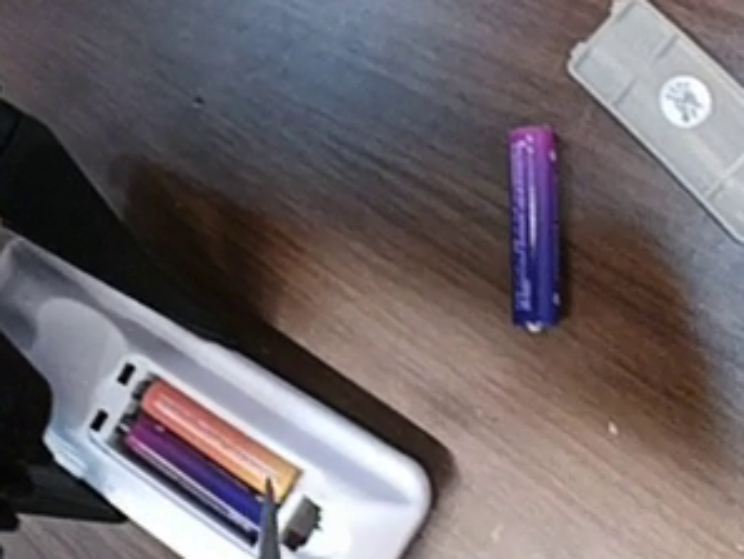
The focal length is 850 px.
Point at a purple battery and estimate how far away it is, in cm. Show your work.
Location: (534, 164)
Opposite edges: (533, 129), (537, 329)
Size in pixels = sqrt((537 - 533)^2 + (329 - 129)^2) = 200 px
Real size: about 4.3 cm
Depth = focal length * real size / size in pixels = 850 * 4.3 / 200 = 18.3 cm
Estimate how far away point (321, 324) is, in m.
0.210
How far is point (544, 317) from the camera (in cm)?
17.4
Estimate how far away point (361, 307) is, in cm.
20.4
